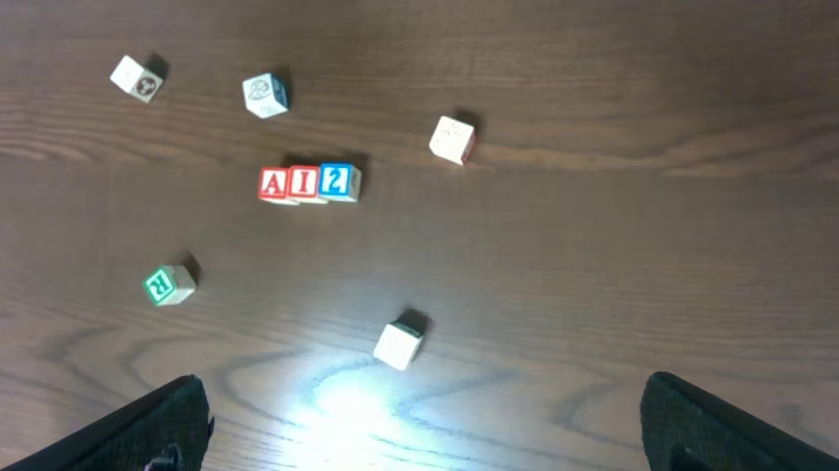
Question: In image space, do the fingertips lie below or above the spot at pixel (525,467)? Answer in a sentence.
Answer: The fingertips appear above the spot at pixel (525,467) in the image.

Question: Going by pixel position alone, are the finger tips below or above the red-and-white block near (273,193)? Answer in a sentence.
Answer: The finger tips appear below the red-and-white block near (273,193) in the camera image.

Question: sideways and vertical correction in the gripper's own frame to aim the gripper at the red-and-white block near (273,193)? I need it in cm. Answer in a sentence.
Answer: In the end effector's frame, pointing the fingers straight at the red-and-white block near (273,193) calls for a shift of 13.7 cm left and 5.8 cm down.

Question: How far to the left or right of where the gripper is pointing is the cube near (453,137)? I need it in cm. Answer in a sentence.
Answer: Measured left/right from the fingertips, the cube near (453,137) sits 2.9 cm right.

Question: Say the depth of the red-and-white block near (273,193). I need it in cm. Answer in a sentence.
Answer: The range from the camera to the red-and-white block near (273,193) is 41.7 cm.

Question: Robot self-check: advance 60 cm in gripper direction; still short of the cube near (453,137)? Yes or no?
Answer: no

